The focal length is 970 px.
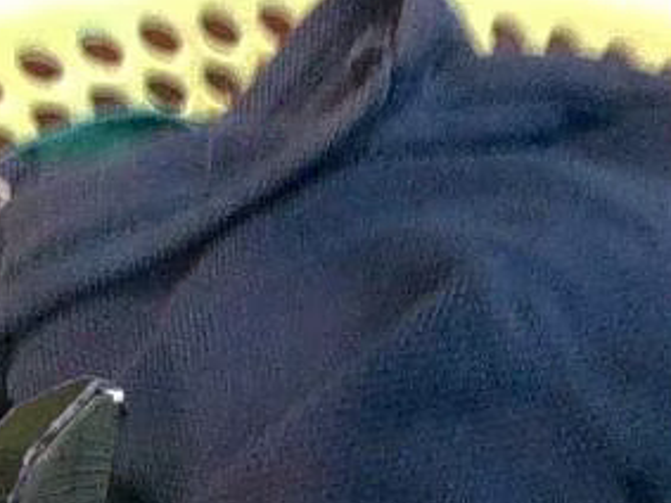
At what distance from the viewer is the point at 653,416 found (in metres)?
0.123

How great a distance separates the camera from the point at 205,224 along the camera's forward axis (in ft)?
0.496

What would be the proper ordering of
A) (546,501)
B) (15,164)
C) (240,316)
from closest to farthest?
(546,501)
(240,316)
(15,164)

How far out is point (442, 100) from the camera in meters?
0.175

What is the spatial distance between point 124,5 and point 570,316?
0.102m

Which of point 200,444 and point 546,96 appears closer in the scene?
point 200,444

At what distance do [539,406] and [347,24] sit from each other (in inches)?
3.27

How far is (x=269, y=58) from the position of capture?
0.184m

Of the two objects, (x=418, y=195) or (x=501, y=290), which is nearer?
(x=501, y=290)

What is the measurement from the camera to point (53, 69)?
18.3 cm

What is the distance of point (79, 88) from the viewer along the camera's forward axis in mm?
181

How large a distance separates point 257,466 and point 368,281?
0.106 ft

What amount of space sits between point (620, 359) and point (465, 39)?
82 millimetres

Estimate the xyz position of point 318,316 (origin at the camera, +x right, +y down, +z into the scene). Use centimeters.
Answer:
(-0.3, 0.9, 13.1)

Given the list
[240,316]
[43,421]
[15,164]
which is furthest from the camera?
[15,164]

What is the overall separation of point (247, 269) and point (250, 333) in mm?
13

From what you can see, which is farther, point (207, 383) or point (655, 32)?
point (655, 32)

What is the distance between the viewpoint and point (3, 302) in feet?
0.490

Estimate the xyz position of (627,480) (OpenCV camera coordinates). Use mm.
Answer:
(35, 28, 117)

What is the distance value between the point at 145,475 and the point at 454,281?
4.7 centimetres

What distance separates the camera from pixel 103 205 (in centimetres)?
15.7

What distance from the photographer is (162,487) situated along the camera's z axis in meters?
0.121

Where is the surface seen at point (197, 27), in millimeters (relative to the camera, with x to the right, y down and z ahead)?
(-26, -42, 185)
